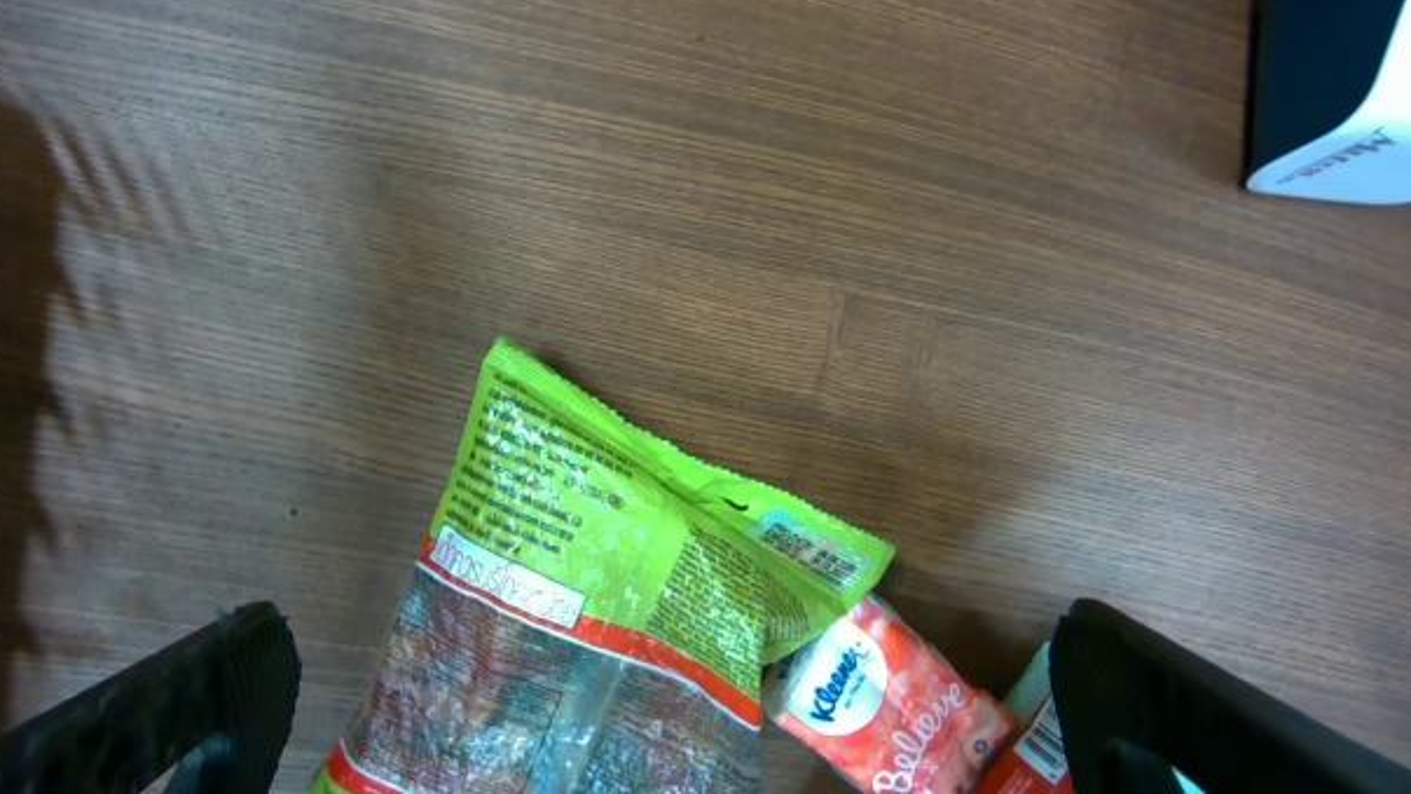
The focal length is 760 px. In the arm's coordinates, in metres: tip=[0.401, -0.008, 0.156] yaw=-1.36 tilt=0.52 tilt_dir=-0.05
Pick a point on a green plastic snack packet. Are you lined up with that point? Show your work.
Green plastic snack packet: pixel (632, 572)
Where the gripper would land: (608, 508)
Offset right in the picture: about 0.008 m
Offset up in the picture: about -0.018 m
Picture right, in the arm's axes = (cos(yaw), sin(yaw)) = (cos(-1.36), sin(-1.36)) = (0.209, -0.978)
Picture up, in the arm's axes = (-sin(yaw), cos(yaw)) = (0.978, 0.209)
Move = offset right * picture right + offset up * picture up = 0.008 * (0.209, -0.978) + (-0.018) * (0.978, 0.209) = (-0.016, -0.012) m
Goal = tip + move = (0.401, -0.008) + (-0.016, -0.012) = (0.385, -0.020) m
Length of the move = sqrt((-0.016)^2 + (-0.012)^2) = 0.02000 m
Lined up (within 0.02 m)? 0.02000 >= 0.02, so no
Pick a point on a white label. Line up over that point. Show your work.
White label: pixel (834, 692)
Where the gripper would land: (608, 508)
Offset right in the picture: about 0.075 m
Offset up in the picture: about -0.061 m
Picture right, in the arm's axes = (cos(yaw), sin(yaw)) = (cos(-1.36), sin(-1.36)) = (0.209, -0.978)
Picture up, in the arm's axes = (-sin(yaw), cos(yaw)) = (0.978, 0.209)
Move = offset right * picture right + offset up * picture up = 0.075 * (0.209, -0.978) + (-0.061) * (0.978, 0.209) = (-0.044, -0.086) m
Goal = tip + move = (0.401, -0.008) + (-0.044, -0.086) = (0.357, -0.094) m
Length of the move = sqrt((-0.044)^2 + (-0.086)^2) = 0.097 m
Lined up before moving (within 0.02 m)? 0.097 >= 0.02, so no
